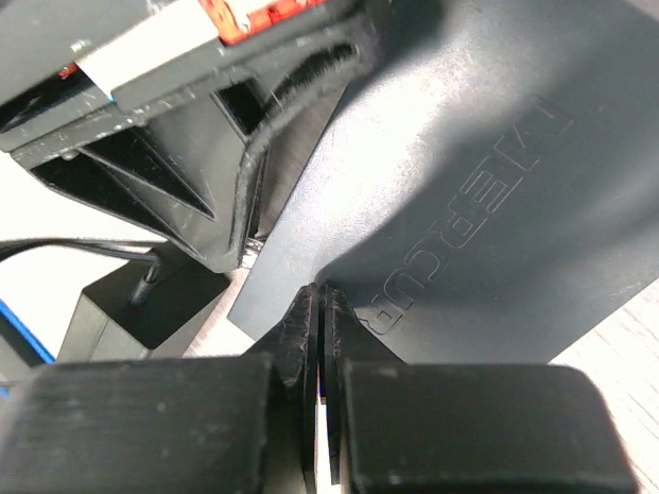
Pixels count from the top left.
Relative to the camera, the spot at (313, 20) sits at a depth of 6 cm.
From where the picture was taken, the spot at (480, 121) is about 11 cm away.
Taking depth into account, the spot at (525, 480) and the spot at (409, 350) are 12 cm apart.
